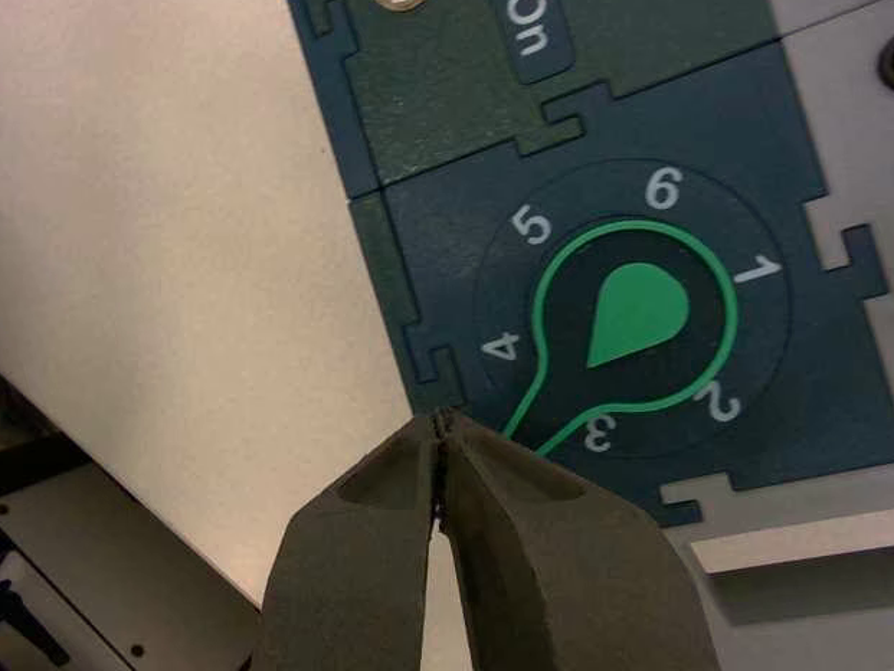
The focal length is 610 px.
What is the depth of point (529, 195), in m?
0.156
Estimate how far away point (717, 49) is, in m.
0.143
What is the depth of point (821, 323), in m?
0.141
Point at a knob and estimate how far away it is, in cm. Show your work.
Position in the image: (641, 316)
Edge pixels: (592, 321), (686, 289)
Size in the image = √((686 − 592)² + (321 − 289)²) = 99 px
Physical size ≈ 2.0 cm
Depth = focal length × physical size / size in the image = 610 × 2.0 / 99 = 12.3 cm
